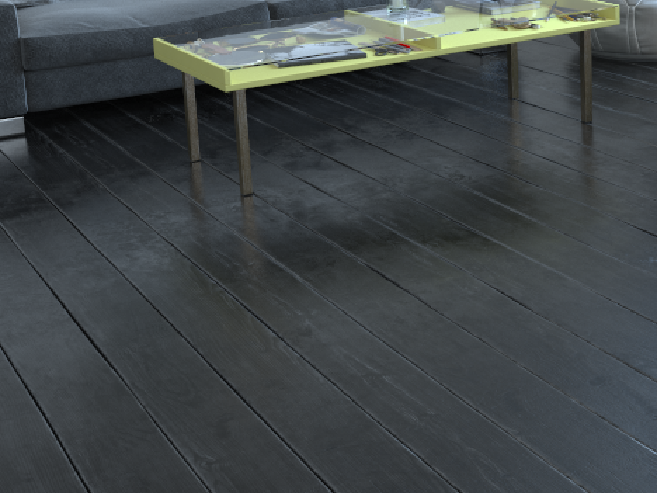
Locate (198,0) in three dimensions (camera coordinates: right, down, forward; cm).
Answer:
(-50, -94, 468)

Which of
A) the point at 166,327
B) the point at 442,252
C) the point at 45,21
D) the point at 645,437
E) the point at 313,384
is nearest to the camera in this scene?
the point at 645,437

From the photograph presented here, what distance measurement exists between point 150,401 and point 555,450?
783 millimetres

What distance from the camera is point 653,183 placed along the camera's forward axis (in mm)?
3518

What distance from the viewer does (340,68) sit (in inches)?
140

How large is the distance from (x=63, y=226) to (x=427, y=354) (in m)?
1.31

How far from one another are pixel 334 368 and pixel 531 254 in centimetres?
73

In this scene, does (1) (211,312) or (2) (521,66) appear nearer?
(1) (211,312)

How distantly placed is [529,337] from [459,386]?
0.26m

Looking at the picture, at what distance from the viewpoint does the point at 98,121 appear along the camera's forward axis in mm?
4564

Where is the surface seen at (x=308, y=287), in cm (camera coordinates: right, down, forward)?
(-5, 9, 297)

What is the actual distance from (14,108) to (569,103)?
6.47ft

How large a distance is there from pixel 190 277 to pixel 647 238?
45.0 inches

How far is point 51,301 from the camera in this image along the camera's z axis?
2991mm

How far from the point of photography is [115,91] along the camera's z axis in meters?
4.53

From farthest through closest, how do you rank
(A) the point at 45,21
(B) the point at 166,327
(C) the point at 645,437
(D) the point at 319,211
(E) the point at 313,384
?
(A) the point at 45,21, (D) the point at 319,211, (B) the point at 166,327, (E) the point at 313,384, (C) the point at 645,437

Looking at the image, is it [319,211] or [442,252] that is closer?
[442,252]

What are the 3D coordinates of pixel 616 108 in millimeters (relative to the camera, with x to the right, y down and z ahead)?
(1006, -475, 4284)

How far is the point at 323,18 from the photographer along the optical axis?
11.6 m

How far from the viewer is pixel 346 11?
11.2m

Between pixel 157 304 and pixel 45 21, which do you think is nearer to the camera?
pixel 157 304

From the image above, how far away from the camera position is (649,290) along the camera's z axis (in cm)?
283

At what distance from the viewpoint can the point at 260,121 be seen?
14.5 feet
